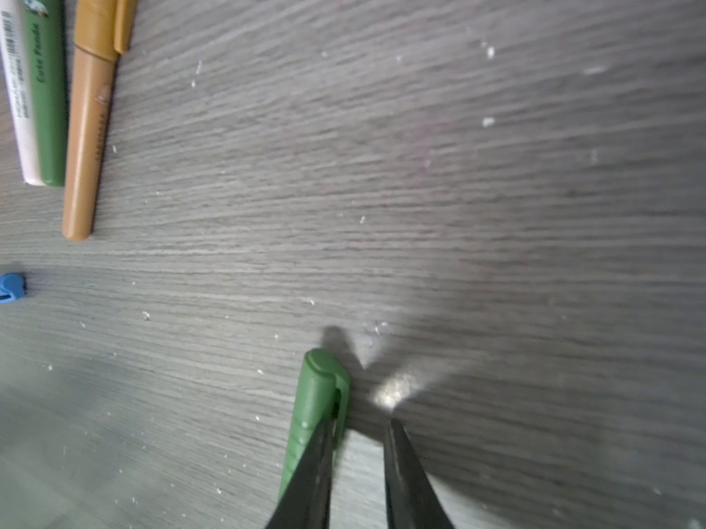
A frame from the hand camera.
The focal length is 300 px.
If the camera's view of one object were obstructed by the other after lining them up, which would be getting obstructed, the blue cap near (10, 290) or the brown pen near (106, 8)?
the blue cap
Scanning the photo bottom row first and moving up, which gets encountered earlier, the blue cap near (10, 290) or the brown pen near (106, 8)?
the blue cap
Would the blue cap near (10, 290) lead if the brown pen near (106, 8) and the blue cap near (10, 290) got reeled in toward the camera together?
no
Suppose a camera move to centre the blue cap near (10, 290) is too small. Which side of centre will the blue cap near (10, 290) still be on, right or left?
left
